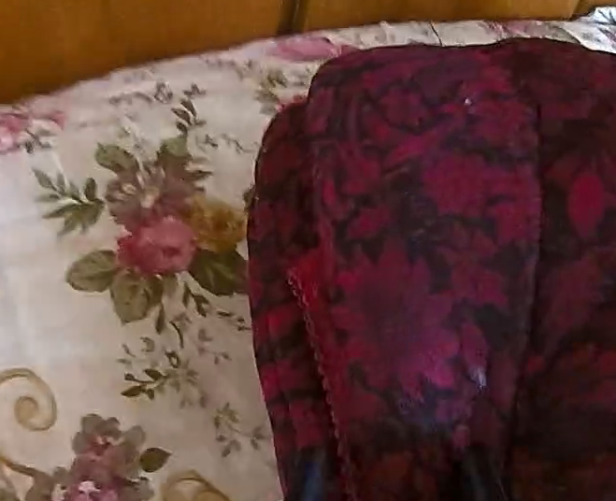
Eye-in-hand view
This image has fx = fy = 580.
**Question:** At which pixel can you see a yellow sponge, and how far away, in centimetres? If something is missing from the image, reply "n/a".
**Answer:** n/a

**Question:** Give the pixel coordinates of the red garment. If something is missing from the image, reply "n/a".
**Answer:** (580,307)

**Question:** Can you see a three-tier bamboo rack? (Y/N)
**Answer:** N

